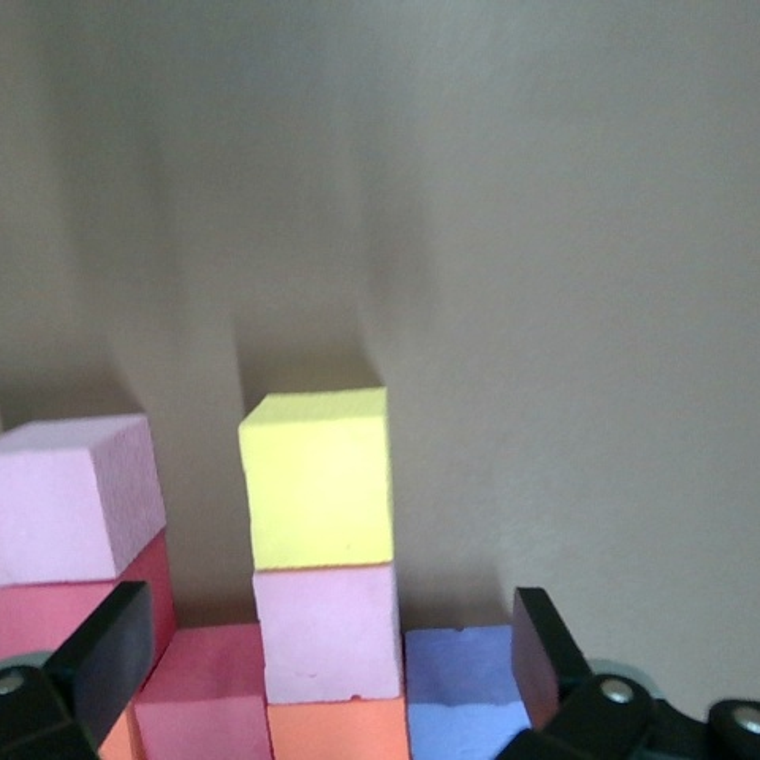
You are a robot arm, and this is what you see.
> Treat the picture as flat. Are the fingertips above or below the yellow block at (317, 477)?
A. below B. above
A
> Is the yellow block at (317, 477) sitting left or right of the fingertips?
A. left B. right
A
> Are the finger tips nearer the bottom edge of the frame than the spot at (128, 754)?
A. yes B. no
B
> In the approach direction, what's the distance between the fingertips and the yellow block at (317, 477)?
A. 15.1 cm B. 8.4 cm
B
